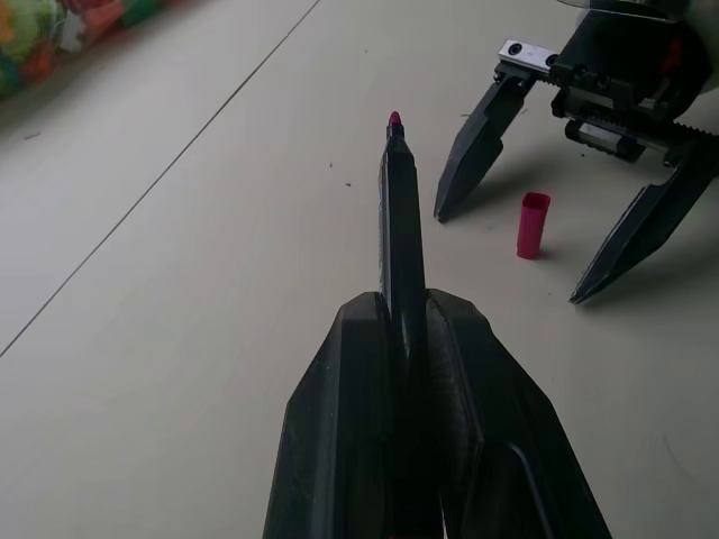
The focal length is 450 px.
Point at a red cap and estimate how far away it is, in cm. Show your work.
Location: (535, 202)
Edges: (528, 259), (537, 193)
Span in the image = √((537 − 528)² + (259 − 193)²) = 67 px
Physical span ≈ 2.9 cm
Depth = focal length × physical span / span in the image = 450 × 2.9 / 67 = 19.5 cm
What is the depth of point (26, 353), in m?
0.199
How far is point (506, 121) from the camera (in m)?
0.207
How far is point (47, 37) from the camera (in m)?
0.335
